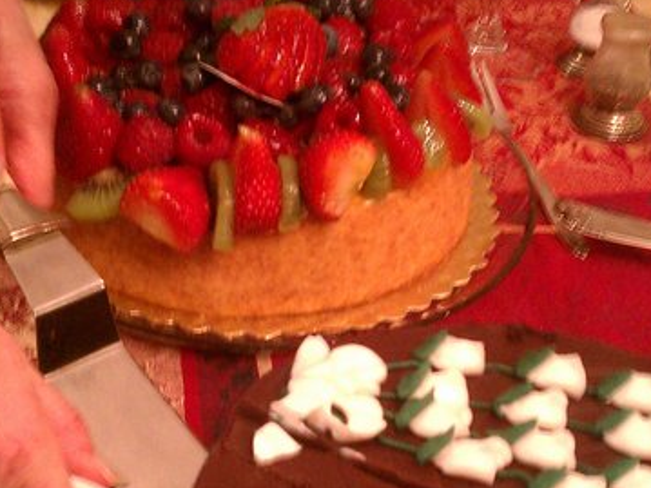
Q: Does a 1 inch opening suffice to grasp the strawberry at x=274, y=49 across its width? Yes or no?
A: no
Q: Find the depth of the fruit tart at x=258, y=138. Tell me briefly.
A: Approximately 34.8 inches.
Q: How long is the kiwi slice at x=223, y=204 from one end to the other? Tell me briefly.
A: Looks like 1.9 inches.
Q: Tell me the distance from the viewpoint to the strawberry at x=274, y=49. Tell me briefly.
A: Close to 36.3 inches.
